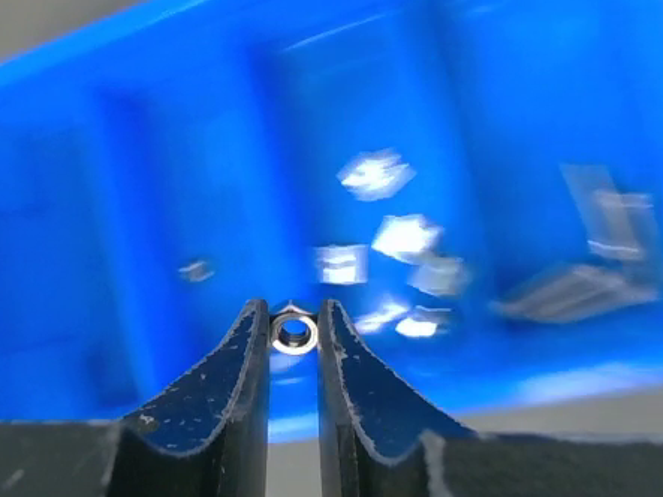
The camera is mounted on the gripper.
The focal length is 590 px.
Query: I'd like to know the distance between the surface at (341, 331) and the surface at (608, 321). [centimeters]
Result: 21.3 cm.
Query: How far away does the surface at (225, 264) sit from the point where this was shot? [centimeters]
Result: 33.9 cm.
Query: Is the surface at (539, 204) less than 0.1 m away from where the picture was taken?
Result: No.
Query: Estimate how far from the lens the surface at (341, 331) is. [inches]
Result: 4.6 in.
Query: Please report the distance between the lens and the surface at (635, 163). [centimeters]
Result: 28.2 cm.
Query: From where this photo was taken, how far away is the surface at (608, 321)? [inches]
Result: 11.2 in.
